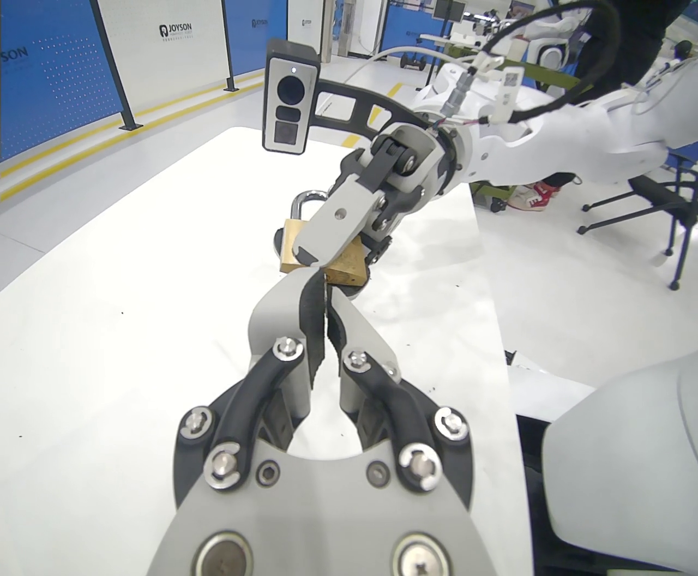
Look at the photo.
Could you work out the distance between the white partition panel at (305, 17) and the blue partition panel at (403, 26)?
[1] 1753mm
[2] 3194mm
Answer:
1
